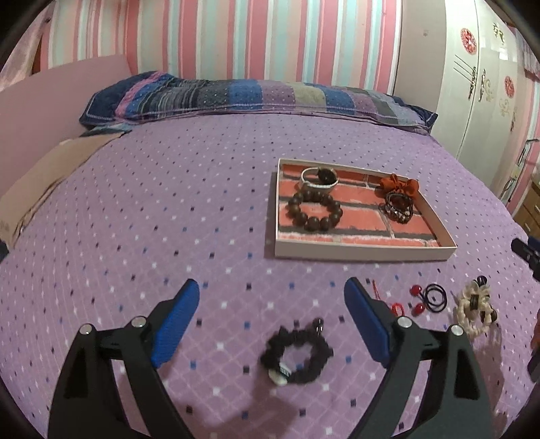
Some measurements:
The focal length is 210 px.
[request] Depth estimate for the spot at (173, 242), please. In millimeters, please. Number only.
[reply] 292
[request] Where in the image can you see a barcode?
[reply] no barcode in view
[request] Point to a black scrunchie, then give the depth in millimeters.
[reply] (297, 355), 183 mm
[request] Say the depth of the spot at (334, 142). In millimeters, please. Number only.
[reply] 651
